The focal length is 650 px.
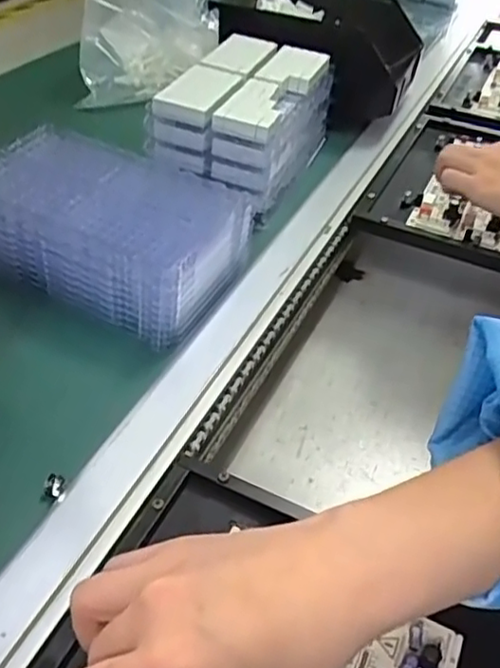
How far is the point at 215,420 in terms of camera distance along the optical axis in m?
0.446

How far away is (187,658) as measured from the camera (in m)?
0.236

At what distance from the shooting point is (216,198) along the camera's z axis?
51.9 centimetres

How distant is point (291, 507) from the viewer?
0.384m

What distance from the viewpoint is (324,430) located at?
0.576 metres

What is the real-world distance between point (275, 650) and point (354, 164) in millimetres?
551

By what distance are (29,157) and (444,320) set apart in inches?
17.27

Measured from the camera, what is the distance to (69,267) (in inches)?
18.64

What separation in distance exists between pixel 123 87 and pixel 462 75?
0.443m

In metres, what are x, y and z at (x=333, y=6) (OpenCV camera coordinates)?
(0.098, -0.386, 0.764)

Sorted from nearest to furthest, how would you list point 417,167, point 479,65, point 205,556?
point 205,556, point 417,167, point 479,65

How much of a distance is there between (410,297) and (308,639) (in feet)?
1.684

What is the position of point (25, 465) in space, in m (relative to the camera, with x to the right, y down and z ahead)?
(-0.142, 0.083, 0.405)

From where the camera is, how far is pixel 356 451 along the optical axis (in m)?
0.562

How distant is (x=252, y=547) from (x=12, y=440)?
212 millimetres

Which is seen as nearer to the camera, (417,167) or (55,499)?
(55,499)

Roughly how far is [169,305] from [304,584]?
25.3 cm

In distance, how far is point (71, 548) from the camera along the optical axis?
36.0 centimetres

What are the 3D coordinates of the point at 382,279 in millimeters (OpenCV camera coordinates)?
(149, -61, 731)

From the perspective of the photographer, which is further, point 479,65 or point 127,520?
point 479,65

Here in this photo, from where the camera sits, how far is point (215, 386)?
46.1 centimetres

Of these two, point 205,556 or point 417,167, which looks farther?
point 417,167

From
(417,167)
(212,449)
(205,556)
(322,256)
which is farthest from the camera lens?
(417,167)
